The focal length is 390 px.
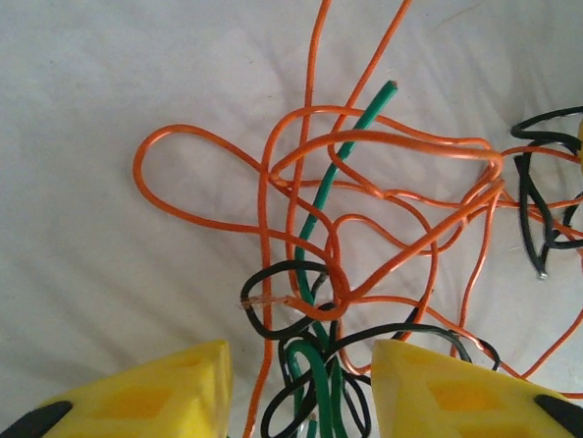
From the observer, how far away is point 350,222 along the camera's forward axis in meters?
0.116

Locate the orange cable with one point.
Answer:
[403,143]

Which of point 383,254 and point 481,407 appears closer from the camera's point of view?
point 481,407

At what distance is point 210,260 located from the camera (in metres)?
0.100

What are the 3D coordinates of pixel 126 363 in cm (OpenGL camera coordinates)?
(-4.1, -3.6, -9.5)

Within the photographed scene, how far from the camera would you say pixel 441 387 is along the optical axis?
0.233 feet

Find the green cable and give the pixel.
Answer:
(319, 201)

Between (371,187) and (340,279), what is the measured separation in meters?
0.035

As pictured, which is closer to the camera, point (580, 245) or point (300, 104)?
point (300, 104)

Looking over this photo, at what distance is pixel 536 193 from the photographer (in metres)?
0.140

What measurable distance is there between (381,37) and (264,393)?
0.356 ft

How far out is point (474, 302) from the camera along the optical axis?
14.3cm

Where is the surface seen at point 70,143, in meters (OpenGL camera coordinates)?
(-0.048, 0.016, -0.083)

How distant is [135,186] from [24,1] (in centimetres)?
4.2

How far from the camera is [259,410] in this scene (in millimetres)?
112

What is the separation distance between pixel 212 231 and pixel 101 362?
0.134 feet

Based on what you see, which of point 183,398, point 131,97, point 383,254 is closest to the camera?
point 183,398

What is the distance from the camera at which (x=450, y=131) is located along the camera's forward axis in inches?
4.98

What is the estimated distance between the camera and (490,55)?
129 millimetres
